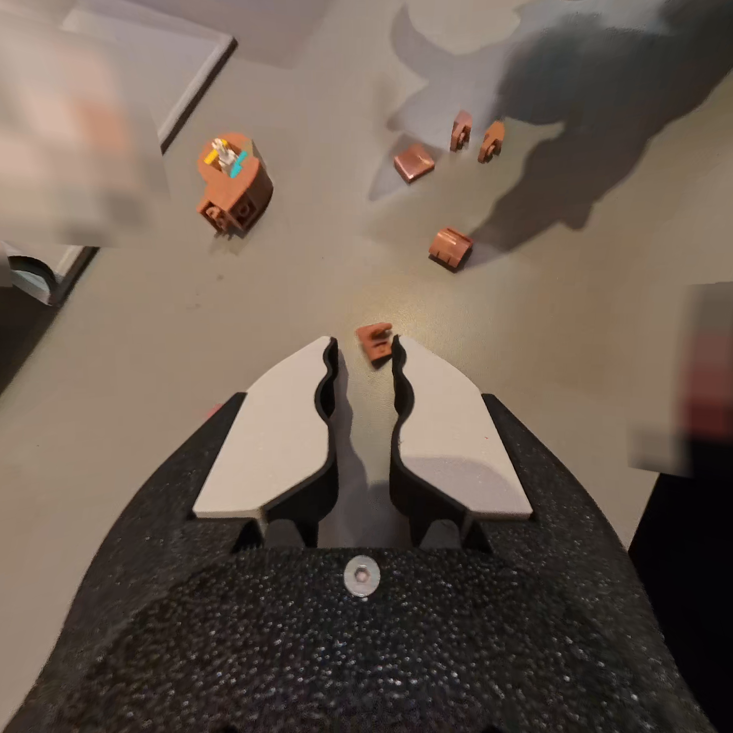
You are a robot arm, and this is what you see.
Pixel x=148, y=625 lies at a distance from the grey table at x=198, y=357 of about 13.6 centimeters.
Measured from the camera, pixel x=148, y=625 is 4.4 centimeters away.
Pixel x=262, y=485 appears at a camera distance of 6.7 centimeters.
A straight line from pixel x=564, y=39 to pixel x=71, y=576 would be 37.6 centimeters long.
The real-world distance between pixel x=358, y=59 and pixel x=681, y=527 is approximately 28.6 centimeters.
From the viewpoint of this photo, the grey table at x=198, y=357 is 16.0 centimeters away.
Comparing how far pixel x=681, y=527 and pixel x=358, y=59 are from the camera, the nearer is pixel x=681, y=527.
The distance from the camera to pixel x=71, y=576 is 14.7 centimeters.
